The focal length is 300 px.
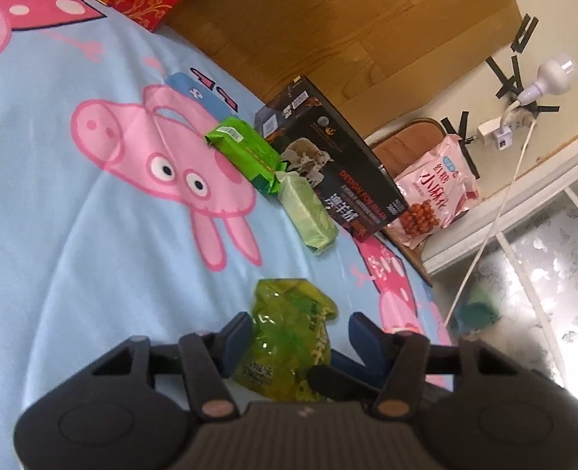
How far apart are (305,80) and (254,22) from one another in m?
0.168

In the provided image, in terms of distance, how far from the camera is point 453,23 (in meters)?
0.341

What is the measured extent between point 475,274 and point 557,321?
27.2cm

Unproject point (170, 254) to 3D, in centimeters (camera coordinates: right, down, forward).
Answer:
(-5.9, 0.9, 14.0)

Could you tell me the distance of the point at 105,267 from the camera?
108 mm

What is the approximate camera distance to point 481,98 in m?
0.464

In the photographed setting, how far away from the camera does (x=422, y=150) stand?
0.533 metres

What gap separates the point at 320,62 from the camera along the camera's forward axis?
0.416m

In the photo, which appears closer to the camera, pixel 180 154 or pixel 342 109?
pixel 180 154

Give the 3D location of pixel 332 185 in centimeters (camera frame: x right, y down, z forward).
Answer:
(4.7, -5.4, 31.7)

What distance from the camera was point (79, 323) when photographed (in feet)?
0.286

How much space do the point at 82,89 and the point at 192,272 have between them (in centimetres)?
14.0

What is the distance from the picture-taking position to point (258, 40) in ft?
1.246

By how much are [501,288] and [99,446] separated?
81.7cm

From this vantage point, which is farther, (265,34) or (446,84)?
(446,84)

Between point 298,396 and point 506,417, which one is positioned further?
point 298,396

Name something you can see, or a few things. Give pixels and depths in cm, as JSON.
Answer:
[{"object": "pink snack bag", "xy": [434, 192], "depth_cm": 51.2}, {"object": "crinkled yellow-green snack packet", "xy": [286, 348], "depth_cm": 14.8}, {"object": "blue cartoon-pig bed sheet", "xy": [59, 256], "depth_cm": 9.2}, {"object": "bright green packet", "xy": [246, 152], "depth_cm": 22.9}, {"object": "black box", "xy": [330, 164], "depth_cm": 29.9}, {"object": "pale green packet", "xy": [306, 212], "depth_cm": 24.7}]

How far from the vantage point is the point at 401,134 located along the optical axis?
0.520 m
